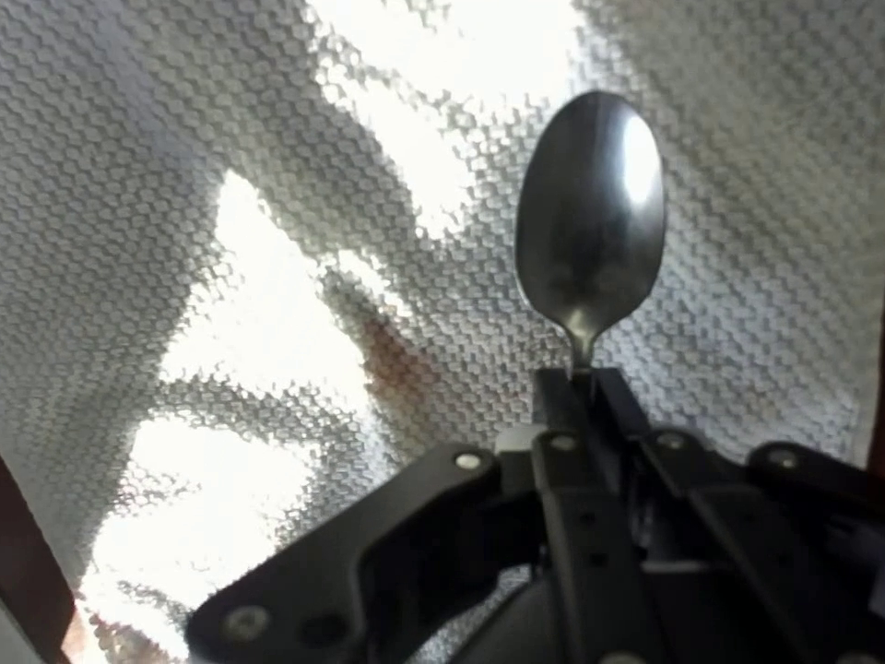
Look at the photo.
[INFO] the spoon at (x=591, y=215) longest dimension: 6.5 centimetres.
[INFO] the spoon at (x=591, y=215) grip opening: 3.4 centimetres.
